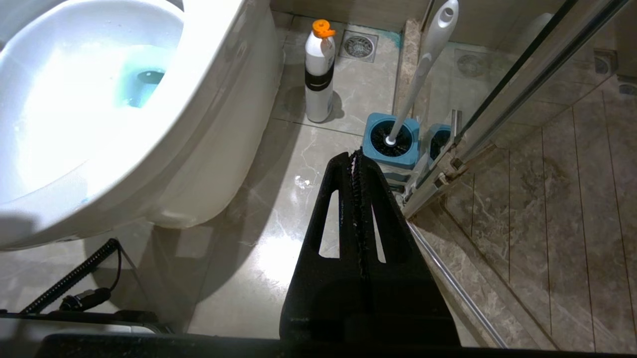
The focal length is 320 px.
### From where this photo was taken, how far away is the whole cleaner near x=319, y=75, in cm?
65.5 cm

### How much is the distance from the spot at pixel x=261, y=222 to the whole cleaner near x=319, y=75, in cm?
33.9 cm

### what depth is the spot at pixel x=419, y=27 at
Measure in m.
0.858 m

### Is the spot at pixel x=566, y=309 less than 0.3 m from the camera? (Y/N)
N

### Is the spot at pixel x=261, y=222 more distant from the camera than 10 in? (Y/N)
Y

